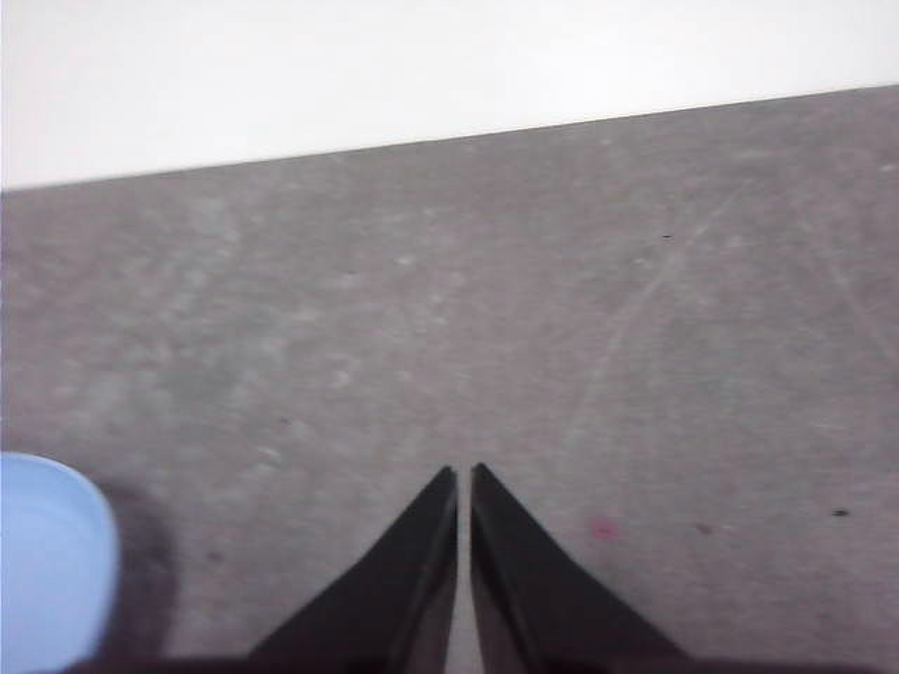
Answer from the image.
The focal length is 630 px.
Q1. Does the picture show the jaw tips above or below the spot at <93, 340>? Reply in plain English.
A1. The jaw tips appear below the spot at <93, 340> in the picture.

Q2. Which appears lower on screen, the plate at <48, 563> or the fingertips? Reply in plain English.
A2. The plate at <48, 563> is lower in the photo.

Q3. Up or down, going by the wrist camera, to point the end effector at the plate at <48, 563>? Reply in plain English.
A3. From the wrist cam's viewpoint, getting the tool on the plate at <48, 563> means going down.

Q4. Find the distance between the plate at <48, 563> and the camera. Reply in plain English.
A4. From where the picture was taken, the plate at <48, 563> is about 265 mm away.

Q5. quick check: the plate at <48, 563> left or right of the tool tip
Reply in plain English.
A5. Compared with the jaws, the plate at <48, 563> is off to the left.

